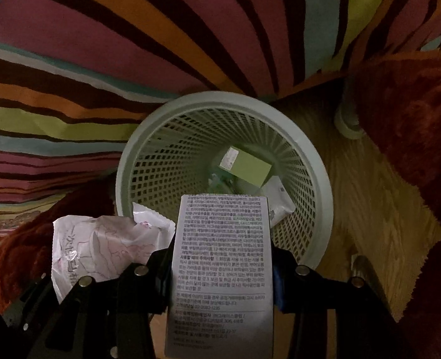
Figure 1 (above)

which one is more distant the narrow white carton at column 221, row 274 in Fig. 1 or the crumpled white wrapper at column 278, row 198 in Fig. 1 the crumpled white wrapper
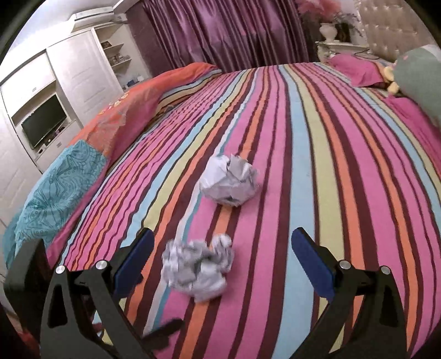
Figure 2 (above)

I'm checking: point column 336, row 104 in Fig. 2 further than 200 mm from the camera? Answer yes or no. yes
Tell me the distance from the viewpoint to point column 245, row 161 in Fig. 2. 213 mm
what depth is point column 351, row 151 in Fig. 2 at 228 mm
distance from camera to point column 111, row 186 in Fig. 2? 408 mm
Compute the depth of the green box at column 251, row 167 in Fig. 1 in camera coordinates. 336 mm
